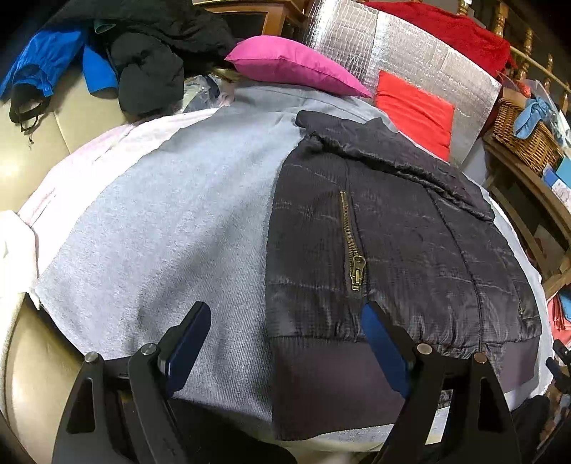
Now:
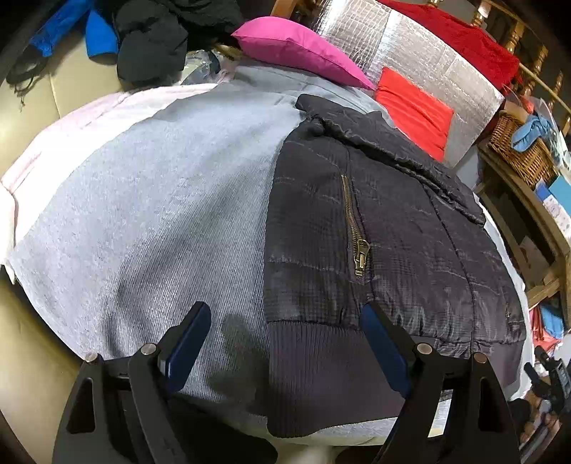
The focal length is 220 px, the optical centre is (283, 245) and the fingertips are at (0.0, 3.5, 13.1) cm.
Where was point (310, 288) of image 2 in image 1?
[305, 306]
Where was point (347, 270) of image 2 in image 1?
[343, 286]
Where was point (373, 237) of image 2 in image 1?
[370, 251]
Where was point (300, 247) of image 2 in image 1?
[297, 268]
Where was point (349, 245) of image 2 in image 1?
[345, 262]
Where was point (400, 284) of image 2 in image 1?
[398, 296]
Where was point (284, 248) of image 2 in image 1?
[283, 271]
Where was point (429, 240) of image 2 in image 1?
[430, 246]
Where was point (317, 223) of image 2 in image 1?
[314, 244]
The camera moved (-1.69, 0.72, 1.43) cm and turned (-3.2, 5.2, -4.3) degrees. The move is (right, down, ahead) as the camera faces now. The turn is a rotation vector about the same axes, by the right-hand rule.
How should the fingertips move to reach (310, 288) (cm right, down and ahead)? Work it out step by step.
In image 1: (305, 306)
Lens distortion: small
Corrected for the turn = (305, 306) rotated by (3.2, -5.2, 4.3) degrees = (281, 293)
Shift in x = 281 - 310 = -29 px
Pixels from centre = 281 - 283 = -2 px
Depth = (focal length * move right - pixels from centre * move ahead) / shift = (220 * (-1.69) - (-2) * 1.43) / (-29) = (-371.8 - (-2.86)) / (-29) = -368.94 / (-29) = 12.7 cm
Right of the camera = (x - centre x) * depth / focal length = (310 - 283) * 12.7 / 220 = 1.6 cm
Down from the camera = (y - centre y) * depth / focal length = (288 - 245) * 12.7 / 220 = 2.5 cm
Offset = (right, down, depth) - fingertips = (1.6, 2.5, 12.7) - (0.0, 3.5, 13.1) = (1.6, -1.0, -0.4) cm
Between the fingers? maybe
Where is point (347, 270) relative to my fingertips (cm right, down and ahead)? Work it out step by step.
In image 1: (343, 286)
Lens distortion: small
Corrected for the turn = (343, 286) rotated by (3.2, -5.2, 4.3) degrees = (319, 276)
Shift in x = 319 - 347 = -28 px
Pixels from centre = 319 - 283 = 36 px
Depth = (focal length * move right - pixels from centre * move ahead) / shift = (220 * (-1.69) - 36 * 1.43) / (-28) = (-371.8 - 51.48) / (-28) = -423.28 / (-28) = 15.1 cm
Right of the camera = (x - centre x) * depth / focal length = (347 - 283) * 15.1 / 220 = 4.4 cm
Down from the camera = (y - centre y) * depth / focal length = (270 - 245) * 15.1 / 220 = 1.7 cm
Offset = (right, down, depth) - fingertips = (4.4, 1.7, 15.1) - (0.0, 3.5, 13.1) = (4.4, -1.8, 2.0) cm
Between the fingers? no
